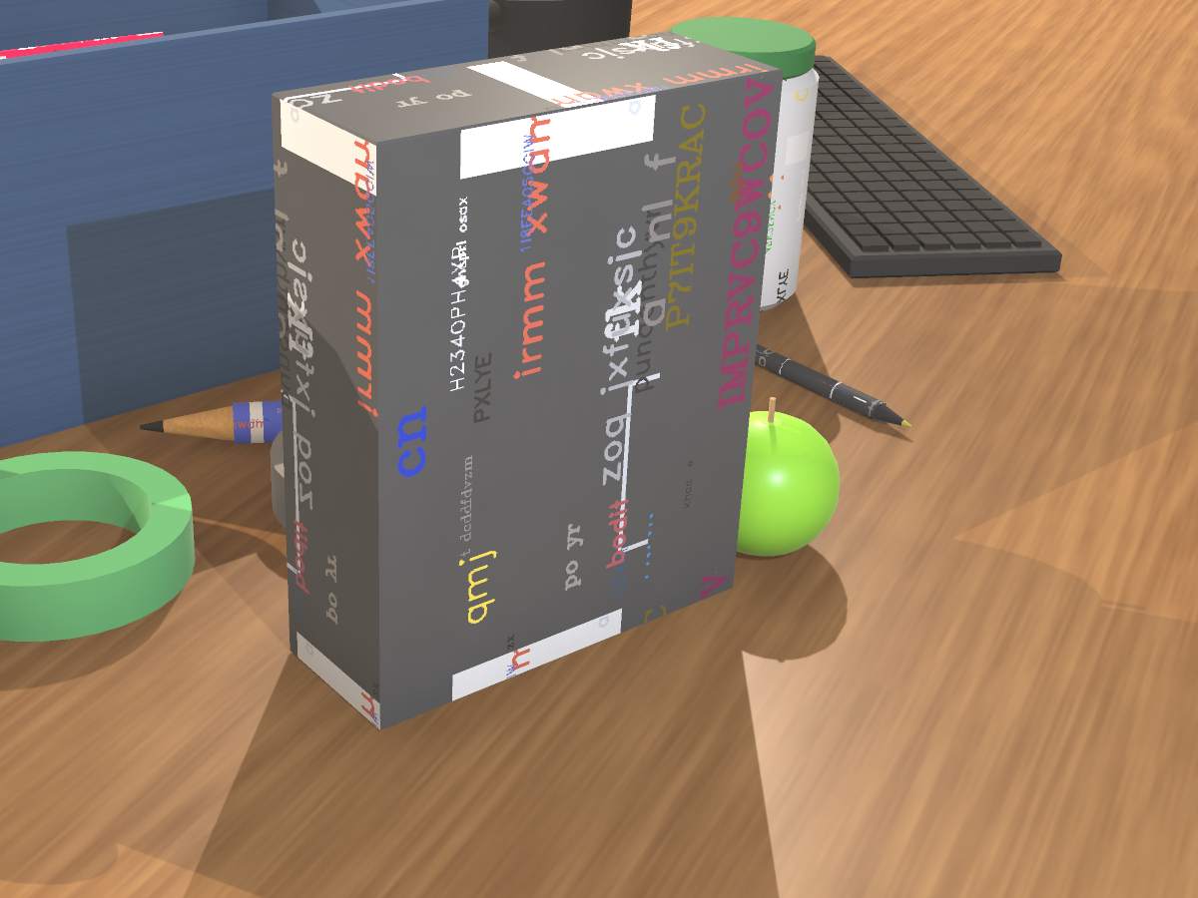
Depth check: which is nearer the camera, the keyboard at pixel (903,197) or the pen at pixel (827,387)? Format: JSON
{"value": "pen"}
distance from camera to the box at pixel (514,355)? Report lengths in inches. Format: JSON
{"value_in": 23.5}
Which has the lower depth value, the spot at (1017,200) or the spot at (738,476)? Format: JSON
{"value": "spot at (738,476)"}
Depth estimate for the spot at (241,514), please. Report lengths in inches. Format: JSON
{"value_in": 29.7}
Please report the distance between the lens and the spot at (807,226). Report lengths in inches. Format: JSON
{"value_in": 43.3}
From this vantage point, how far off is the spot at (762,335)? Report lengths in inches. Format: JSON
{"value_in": 37.5}
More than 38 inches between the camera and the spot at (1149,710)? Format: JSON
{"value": false}
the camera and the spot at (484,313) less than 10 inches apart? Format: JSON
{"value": false}
